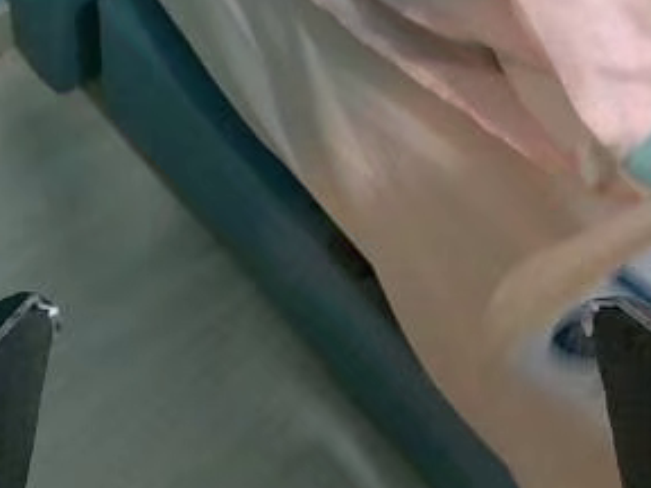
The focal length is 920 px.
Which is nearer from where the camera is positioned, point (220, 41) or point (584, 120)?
point (584, 120)

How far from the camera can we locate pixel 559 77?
0.40 metres

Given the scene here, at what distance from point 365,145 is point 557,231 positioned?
119 mm

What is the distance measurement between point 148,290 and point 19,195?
15.4 cm

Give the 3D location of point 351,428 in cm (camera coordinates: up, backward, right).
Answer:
(-17.1, -87.5, 2.2)

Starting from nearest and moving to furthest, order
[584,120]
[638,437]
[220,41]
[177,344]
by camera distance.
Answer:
1. [638,437]
2. [584,120]
3. [220,41]
4. [177,344]

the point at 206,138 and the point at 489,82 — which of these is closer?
the point at 489,82

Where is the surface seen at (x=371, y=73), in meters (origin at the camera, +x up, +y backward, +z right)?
(0.091, -0.488, 0.024)

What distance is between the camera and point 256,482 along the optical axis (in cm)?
83.6

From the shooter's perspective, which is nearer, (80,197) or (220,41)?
(220,41)

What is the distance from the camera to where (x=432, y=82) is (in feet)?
1.50

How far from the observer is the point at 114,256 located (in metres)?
0.86

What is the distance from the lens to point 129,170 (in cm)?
89.8

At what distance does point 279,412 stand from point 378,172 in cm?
39.8

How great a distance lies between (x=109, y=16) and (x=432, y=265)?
0.35 m

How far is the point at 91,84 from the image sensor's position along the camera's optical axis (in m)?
0.90

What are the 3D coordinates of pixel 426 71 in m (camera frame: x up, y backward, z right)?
(0.086, -0.457, 0.049)

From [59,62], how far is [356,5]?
17.37 inches

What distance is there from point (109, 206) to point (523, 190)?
52.1 centimetres

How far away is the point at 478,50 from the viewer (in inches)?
18.23

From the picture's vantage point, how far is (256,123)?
0.62 m

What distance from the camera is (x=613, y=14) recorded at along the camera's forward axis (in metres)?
0.37

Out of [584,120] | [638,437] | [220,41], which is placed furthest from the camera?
[220,41]
